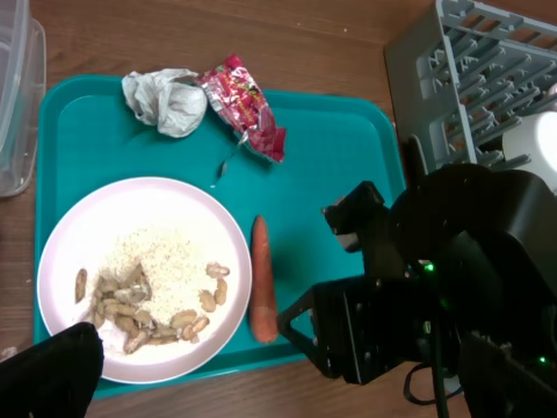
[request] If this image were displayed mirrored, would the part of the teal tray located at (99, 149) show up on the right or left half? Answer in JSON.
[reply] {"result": "right"}
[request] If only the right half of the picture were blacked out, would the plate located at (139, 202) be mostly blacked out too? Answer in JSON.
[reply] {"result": "no"}
